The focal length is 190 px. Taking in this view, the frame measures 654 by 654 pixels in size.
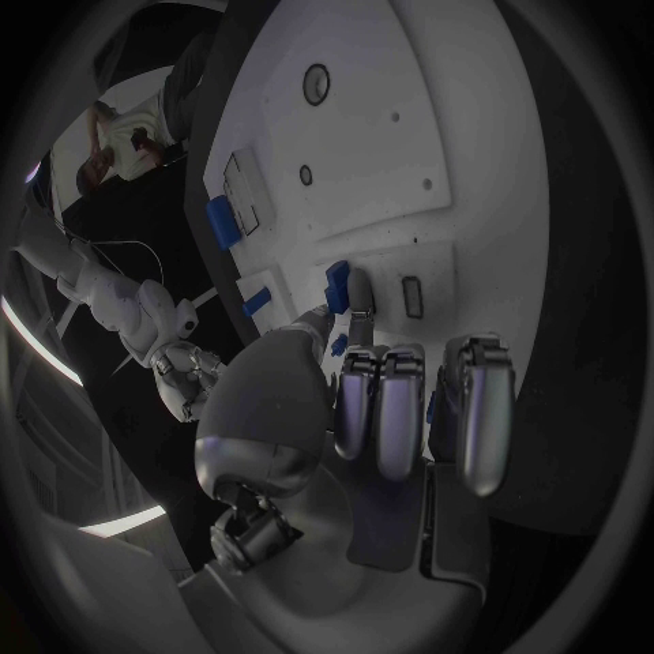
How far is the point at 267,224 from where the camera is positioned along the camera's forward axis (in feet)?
0.563

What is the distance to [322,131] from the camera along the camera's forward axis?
0.091 metres

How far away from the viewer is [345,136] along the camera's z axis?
3.35 inches

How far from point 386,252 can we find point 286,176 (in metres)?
0.092

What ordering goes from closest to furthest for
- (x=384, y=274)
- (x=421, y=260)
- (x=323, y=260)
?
(x=421, y=260) → (x=384, y=274) → (x=323, y=260)

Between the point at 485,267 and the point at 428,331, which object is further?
the point at 428,331

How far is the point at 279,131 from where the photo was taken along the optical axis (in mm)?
108

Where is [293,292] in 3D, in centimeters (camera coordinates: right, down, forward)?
(-4.3, -3.3, 21.2)

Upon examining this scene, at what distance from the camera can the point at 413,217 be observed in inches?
3.65

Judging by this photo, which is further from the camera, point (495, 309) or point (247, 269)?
point (247, 269)

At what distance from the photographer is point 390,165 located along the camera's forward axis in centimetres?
8.0

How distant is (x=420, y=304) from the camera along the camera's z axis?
0.107m

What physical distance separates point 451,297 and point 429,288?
0.014m

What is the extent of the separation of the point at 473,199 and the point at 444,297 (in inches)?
1.82

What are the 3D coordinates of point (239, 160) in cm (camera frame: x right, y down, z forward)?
(-8.6, -12.7, 13.6)

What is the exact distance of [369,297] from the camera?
121 millimetres

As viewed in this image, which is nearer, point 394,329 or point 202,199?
point 394,329

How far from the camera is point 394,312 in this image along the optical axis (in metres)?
0.124

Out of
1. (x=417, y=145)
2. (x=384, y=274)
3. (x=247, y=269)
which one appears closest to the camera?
(x=417, y=145)

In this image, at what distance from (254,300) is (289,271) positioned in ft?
0.177

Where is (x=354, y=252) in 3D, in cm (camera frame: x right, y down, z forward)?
(1.8, -4.4, 13.1)

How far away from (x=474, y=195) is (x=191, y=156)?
440 mm

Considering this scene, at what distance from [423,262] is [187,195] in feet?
1.804
